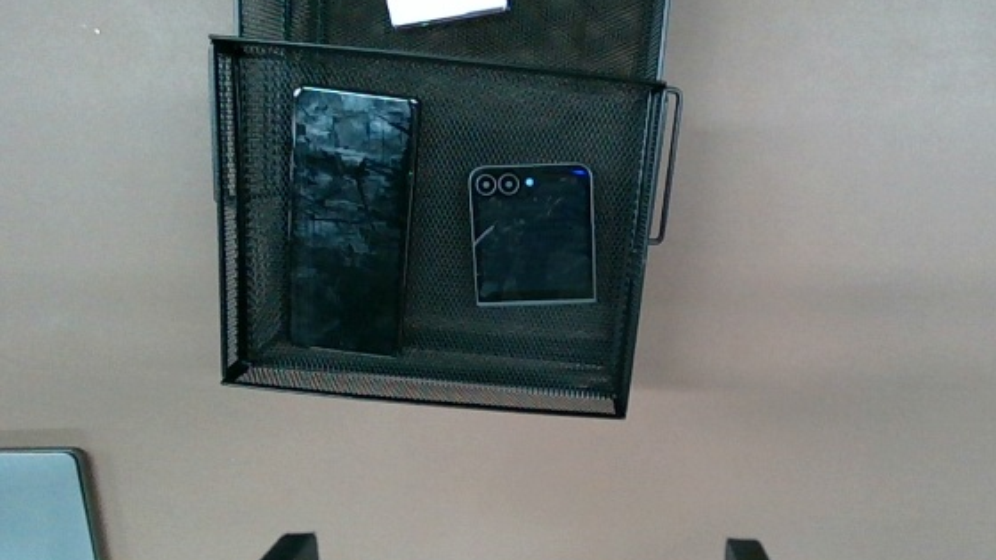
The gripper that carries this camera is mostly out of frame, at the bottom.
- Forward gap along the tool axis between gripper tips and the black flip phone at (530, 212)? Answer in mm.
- Looks like 248 mm.
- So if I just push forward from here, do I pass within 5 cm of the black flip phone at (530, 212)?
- no
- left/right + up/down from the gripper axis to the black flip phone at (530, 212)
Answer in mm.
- You'd move 12 mm left and 85 mm up.
